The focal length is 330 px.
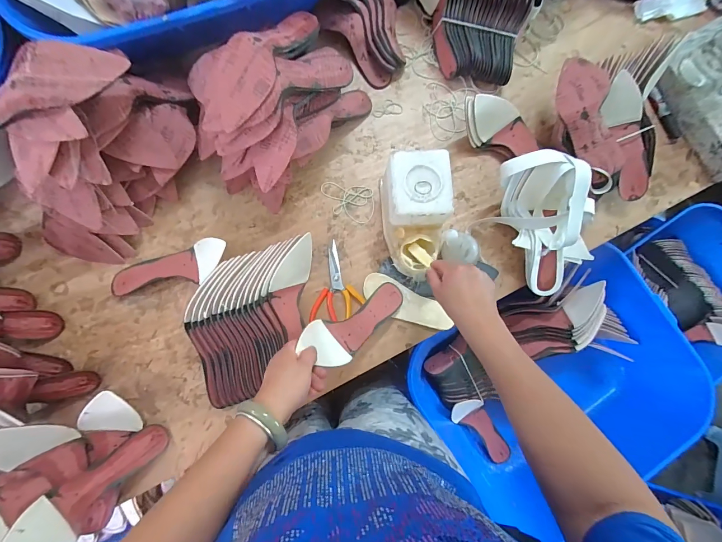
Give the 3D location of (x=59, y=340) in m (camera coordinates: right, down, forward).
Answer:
(-0.556, 0.128, 0.607)

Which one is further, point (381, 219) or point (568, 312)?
point (568, 312)

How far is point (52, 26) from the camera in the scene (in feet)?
1.76

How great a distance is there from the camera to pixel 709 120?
665mm

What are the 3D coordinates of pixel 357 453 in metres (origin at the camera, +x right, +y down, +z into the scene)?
(-0.003, 0.188, 0.339)

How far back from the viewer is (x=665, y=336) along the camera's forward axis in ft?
2.50

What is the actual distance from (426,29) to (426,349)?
2.351ft

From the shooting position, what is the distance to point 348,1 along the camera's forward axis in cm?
66.2

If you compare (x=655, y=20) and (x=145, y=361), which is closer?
(x=145, y=361)

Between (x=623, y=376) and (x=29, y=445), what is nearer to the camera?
(x=29, y=445)

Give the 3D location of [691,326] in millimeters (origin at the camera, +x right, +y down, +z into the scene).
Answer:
(1203, 203, 1199)

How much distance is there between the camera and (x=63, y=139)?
0.45m

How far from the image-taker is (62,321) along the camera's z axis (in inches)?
23.96

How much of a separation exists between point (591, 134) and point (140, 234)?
86.4 cm

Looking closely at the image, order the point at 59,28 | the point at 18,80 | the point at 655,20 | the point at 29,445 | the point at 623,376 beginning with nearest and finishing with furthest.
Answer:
the point at 18,80, the point at 29,445, the point at 59,28, the point at 655,20, the point at 623,376

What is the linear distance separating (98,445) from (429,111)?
86.8 cm

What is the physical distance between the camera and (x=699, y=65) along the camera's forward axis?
0.65 m

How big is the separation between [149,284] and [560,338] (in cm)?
90.5

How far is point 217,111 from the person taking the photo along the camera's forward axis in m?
0.50

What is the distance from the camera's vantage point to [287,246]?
574 millimetres

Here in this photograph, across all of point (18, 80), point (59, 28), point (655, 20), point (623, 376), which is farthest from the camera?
point (623, 376)

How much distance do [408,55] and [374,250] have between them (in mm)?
431

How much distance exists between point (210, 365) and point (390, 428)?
31.7 centimetres
